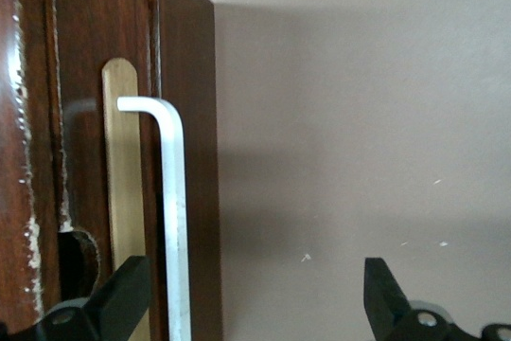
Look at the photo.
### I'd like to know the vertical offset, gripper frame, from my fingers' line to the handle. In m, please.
0.069 m up

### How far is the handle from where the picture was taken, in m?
about 0.190 m

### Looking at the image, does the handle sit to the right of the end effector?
no

